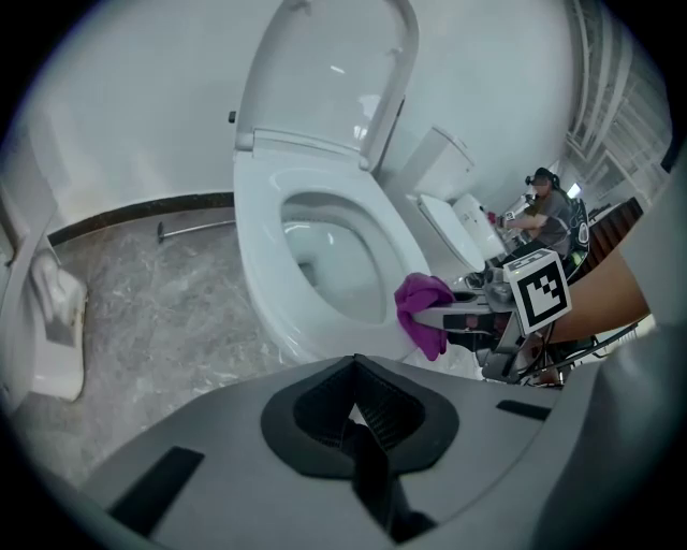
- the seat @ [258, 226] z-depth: 22 cm
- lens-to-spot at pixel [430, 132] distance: 54 cm
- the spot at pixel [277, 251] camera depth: 21 cm
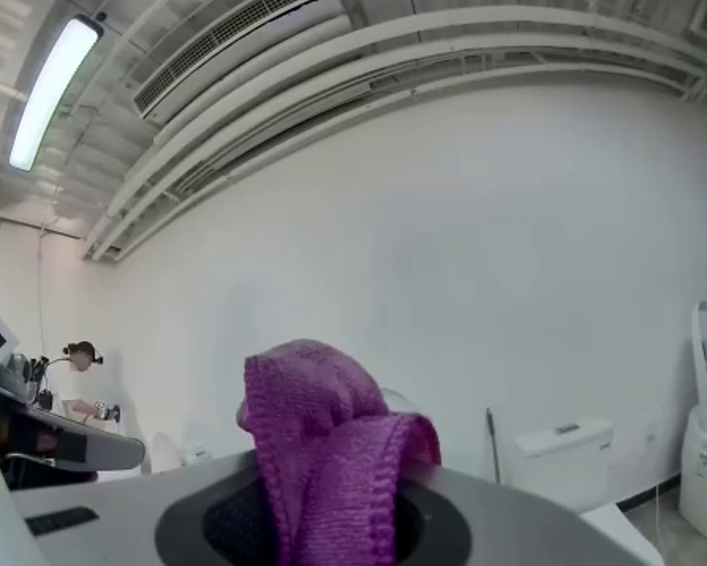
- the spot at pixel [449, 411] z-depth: 105 cm
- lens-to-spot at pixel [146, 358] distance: 178 cm
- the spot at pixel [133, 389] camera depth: 176 cm
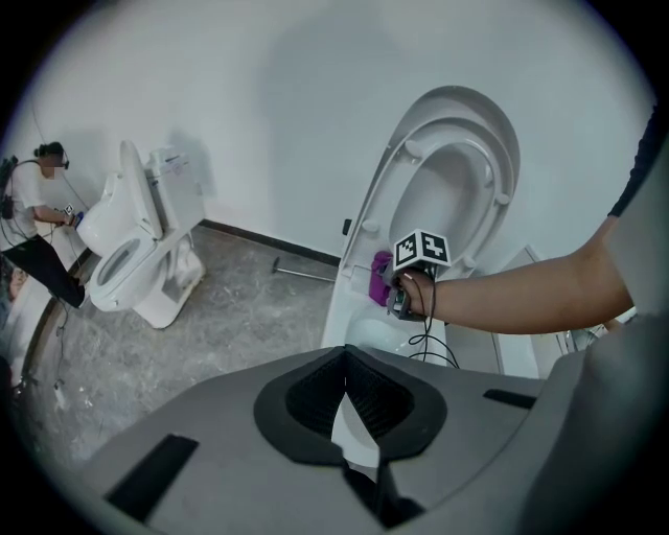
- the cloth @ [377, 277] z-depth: 41 cm
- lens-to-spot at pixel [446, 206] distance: 38 cm
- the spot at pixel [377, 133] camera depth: 53 cm
